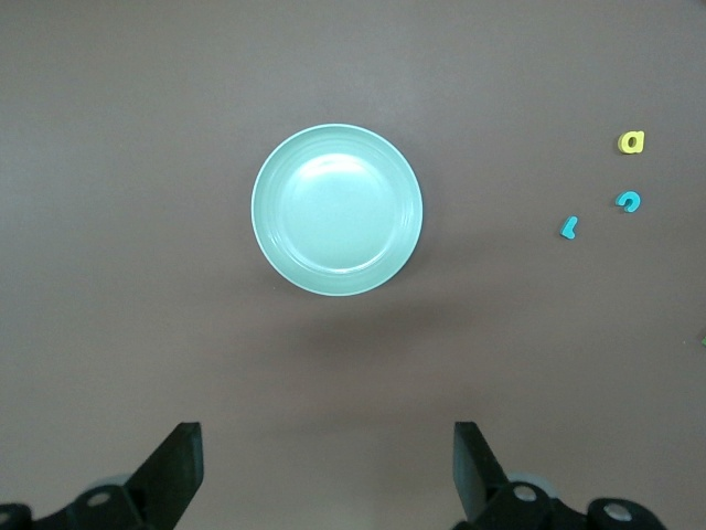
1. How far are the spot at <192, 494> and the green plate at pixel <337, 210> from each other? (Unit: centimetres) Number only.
39.5
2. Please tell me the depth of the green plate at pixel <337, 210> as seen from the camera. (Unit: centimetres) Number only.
50.6
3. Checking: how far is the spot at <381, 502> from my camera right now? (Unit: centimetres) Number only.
60.2
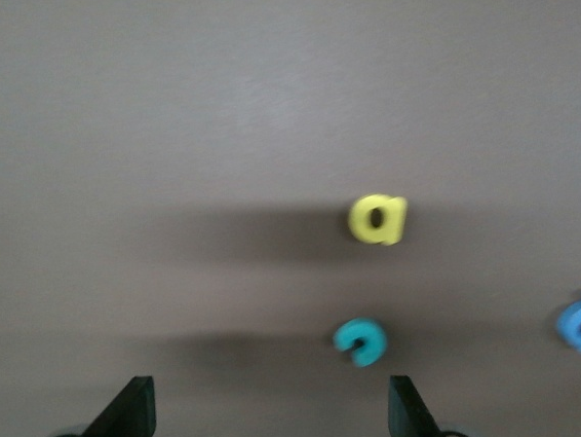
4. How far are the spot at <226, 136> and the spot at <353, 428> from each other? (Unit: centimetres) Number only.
17.8
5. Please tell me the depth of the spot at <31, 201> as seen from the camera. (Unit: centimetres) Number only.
20.9
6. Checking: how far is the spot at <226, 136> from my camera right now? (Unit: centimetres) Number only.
20.3
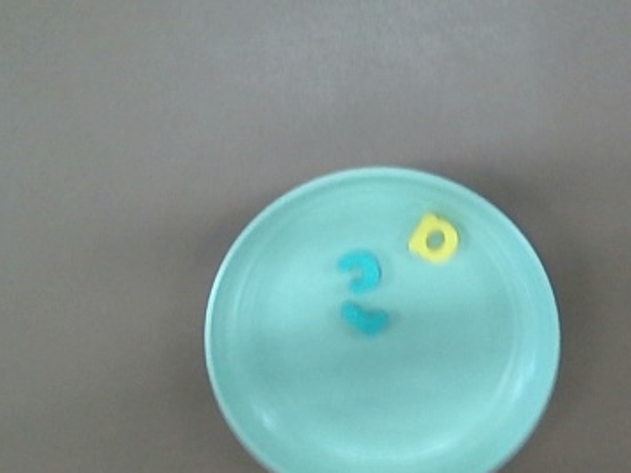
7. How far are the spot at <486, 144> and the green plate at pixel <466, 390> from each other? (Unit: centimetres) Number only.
14.2
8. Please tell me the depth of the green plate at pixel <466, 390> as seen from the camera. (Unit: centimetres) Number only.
39.4
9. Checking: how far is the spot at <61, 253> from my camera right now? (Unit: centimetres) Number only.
41.2
